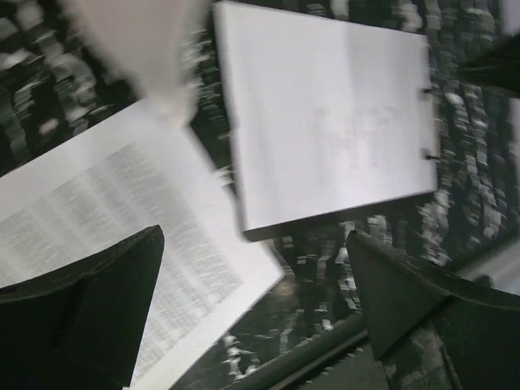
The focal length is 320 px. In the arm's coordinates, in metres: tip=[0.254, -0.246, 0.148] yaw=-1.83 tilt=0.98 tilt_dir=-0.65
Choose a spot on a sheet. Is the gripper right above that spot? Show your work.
Sheet: at (333, 118)
Going straight down, the gripper lands at: (177, 221)
Gap right in the image: about 0.169 m
Gap up in the image: about 0.112 m
Image right, in the arm's axes = (cos(yaw), sin(yaw)) = (cos(-1.83), sin(-1.83)) = (-0.256, -0.967)
Image up, in the arm's axes = (-sin(yaw), cos(yaw)) = (0.967, -0.256)
Move = gap right * image right + gap up * image up = 0.169 * (-0.256, -0.967) + 0.112 * (0.967, -0.256) = (0.065, -0.192) m
New position = tip + move = (0.254, -0.246) + (0.065, -0.192) = (0.319, -0.438) m
Distance to move = sqrt(0.065^2 + (-0.192)^2) = 0.203 m
Lined up (within 0.02 m)? 0.203 >= 0.02, so no
